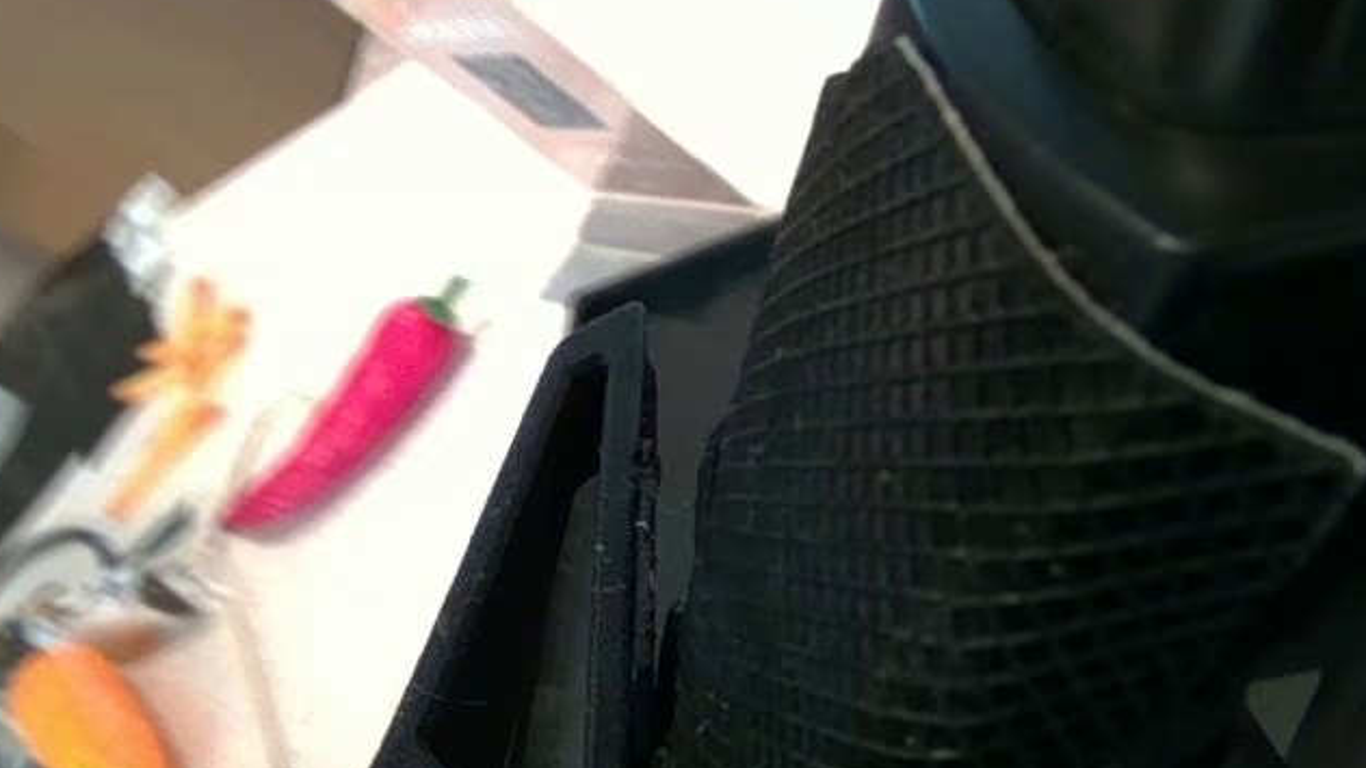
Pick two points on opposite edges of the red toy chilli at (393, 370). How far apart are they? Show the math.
True size ≈ 14.1 cm
Edges: (267, 529), (464, 283)
Size in the image = √((464 - 267)² + (529 - 283)²) = 315 px
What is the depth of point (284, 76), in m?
2.834
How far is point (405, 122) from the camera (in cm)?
71.6
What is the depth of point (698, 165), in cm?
47.0
